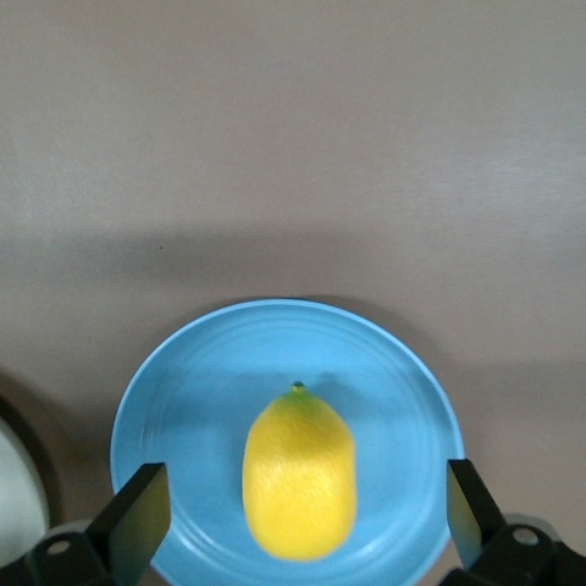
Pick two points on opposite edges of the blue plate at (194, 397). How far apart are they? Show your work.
Physical span ≈ 19.1 cm
Edges: (111, 442), (462, 442)
Apparent span = 462 - 111 = 351 px
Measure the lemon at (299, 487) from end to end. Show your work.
Physical span ≈ 8.6 cm
Edges: (299, 383), (299, 560)
Apparent span = 560 - 383 = 177 px
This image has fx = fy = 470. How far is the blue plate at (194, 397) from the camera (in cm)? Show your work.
Distance = focal length × physical span / apparent span = 470 × 19.1 / 351 = 25.6 cm
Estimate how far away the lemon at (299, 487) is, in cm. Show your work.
Distance = focal length × physical span / apparent span = 470 × 8.6 / 177 = 22.8 cm
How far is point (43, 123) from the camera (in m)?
0.262
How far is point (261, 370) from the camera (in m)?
0.272
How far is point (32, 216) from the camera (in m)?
0.270
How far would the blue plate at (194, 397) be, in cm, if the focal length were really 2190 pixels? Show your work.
Distance = focal length × physical span / apparent span = 2190 × 19.1 / 351 = 119.2 cm
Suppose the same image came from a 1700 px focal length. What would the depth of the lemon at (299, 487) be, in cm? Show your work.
Distance = focal length × physical span / apparent span = 1700 × 8.6 / 177 = 82.6 cm
